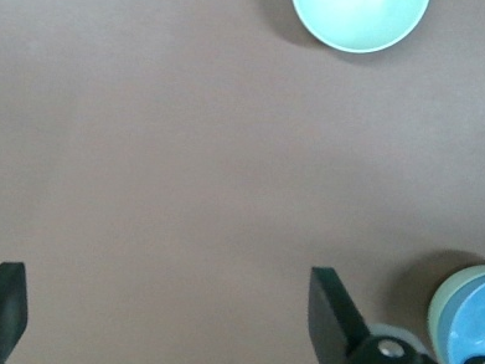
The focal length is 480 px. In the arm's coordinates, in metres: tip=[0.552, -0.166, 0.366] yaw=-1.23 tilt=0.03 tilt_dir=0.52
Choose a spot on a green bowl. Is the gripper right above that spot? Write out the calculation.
Green bowl: pixel (444, 298)
Going straight down, the gripper lands at: (191, 148)
Error right in the image ≈ 0.257 m
Error up in the image ≈ -0.154 m
Image right, in the arm's axes = (cos(yaw), sin(yaw)) = (cos(-1.23), sin(-1.23)) = (0.334, -0.942)
Image up, in the arm's axes = (-sin(yaw), cos(yaw)) = (0.942, 0.334)
Move = error right * image right + error up * image up = 0.257 * (0.334, -0.942) + (-0.154) * (0.942, 0.334) = (-0.059, -0.294) m
Goal = tip + move = (0.552, -0.166) + (-0.059, -0.294) = (0.493, -0.460) m
Distance to move = sqrt((-0.059)^2 + (-0.294)^2) = 0.300 m
Lined up (within 0.02 m)? 0.300 >= 0.02, so no
